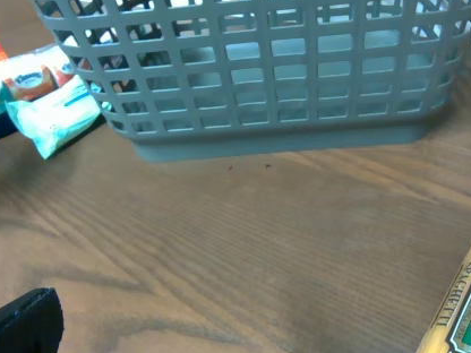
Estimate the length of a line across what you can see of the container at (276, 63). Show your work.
Physical size ≈ 32.5 cm
Edge pixels: (75, 72), (454, 72)
Apparent size = 454 - 75 = 379 px
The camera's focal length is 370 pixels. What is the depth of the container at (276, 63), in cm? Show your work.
Depth = focal length * physical size / apparent size = 370 * 32.5 / 379 = 31.7 cm
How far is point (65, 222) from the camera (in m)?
0.345
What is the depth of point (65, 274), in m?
0.300
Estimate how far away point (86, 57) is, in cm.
30.1
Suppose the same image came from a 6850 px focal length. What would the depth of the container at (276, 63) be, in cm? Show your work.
Depth = focal length * physical size / apparent size = 6850 * 32.5 / 379 = 587.4 cm
